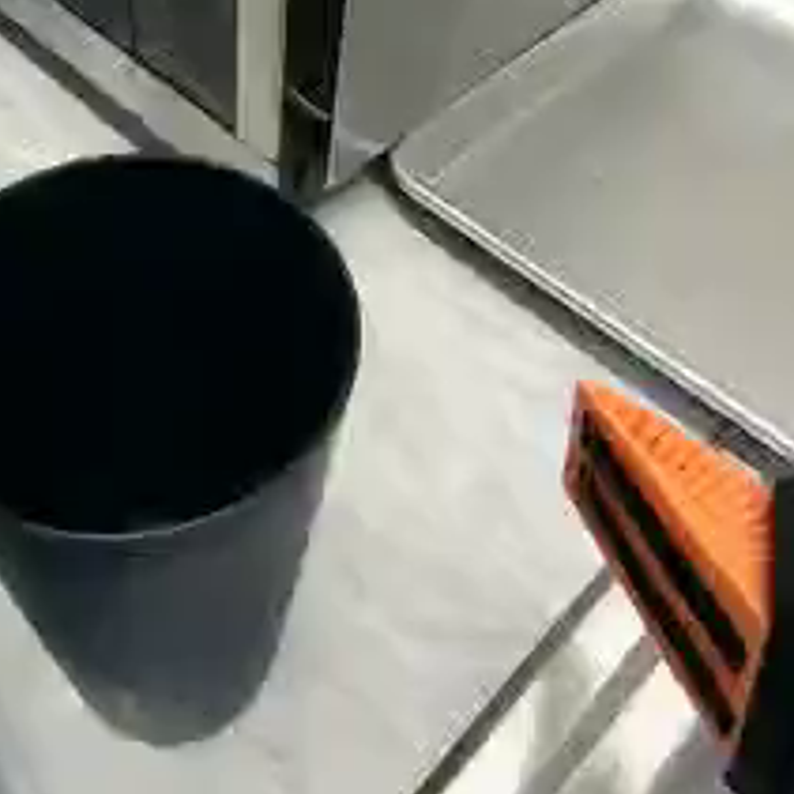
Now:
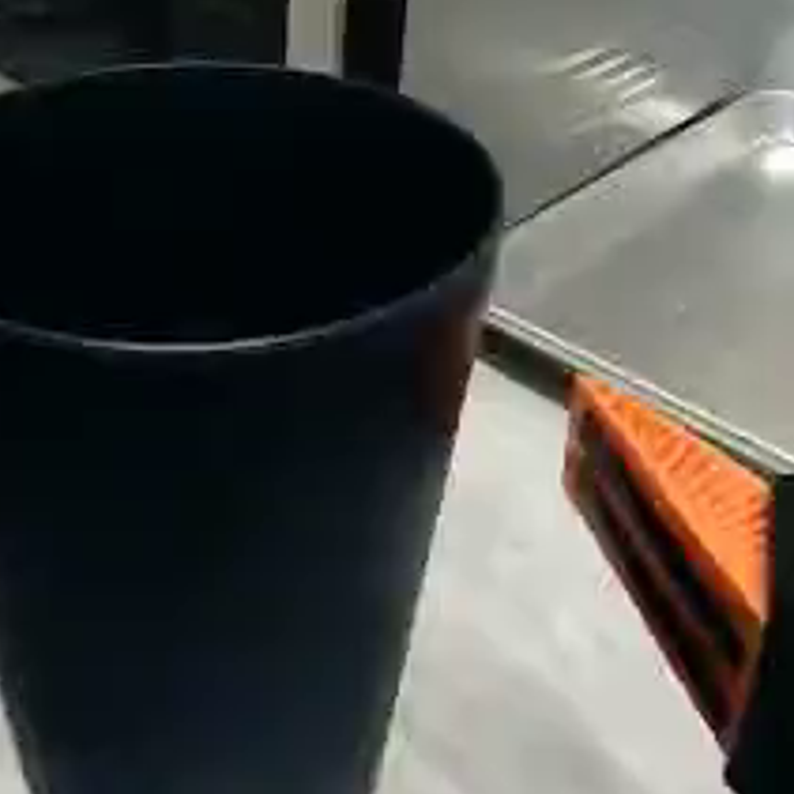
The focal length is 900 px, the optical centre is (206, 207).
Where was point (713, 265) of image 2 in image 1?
[640, 122]
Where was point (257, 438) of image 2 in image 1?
[172, 564]
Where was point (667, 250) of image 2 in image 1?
[602, 106]
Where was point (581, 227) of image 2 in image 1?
[522, 88]
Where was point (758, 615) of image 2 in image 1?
on the gripper
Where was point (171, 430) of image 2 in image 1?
[115, 565]
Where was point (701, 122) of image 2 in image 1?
out of view
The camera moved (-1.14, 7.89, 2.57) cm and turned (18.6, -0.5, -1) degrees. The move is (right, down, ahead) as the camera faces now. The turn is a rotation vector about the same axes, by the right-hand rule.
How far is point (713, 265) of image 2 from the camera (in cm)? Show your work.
In image 1: (640, 122)
Lens distortion: small
Corrected for the turn = (640, 122) rotated by (-18.6, 0.5, 1) degrees = (659, 426)
Parallax in y = 426 - 265 = 161 px
Pixels from centre = 426 - 207 = 219 px
Depth = (focal length * move down - pixels from centre * move ahead) / parallax = (900 * 7.89 - 219 * 2.57) / 161 = (7101 - 562.83) / 161 = 6538.17 / 161 = 40.6 cm
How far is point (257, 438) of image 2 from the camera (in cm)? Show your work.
In image 1: (172, 564)
Lens distortion: small
Corrected for the turn = (172, 564) rotated by (-18.6, 0.5, 1) degrees = (163, 967)
Parallax in y = 967 - 438 = 529 px
Pixels from centre = 967 - 207 = 760 px
Depth = (focal length * move down - pixels from centre * move ahead) / parallax = (900 * 7.89 - 760 * 2.57) / 529 = (7101 - 1953.2) / 529 = 5147.8 / 529 = 9.7 cm
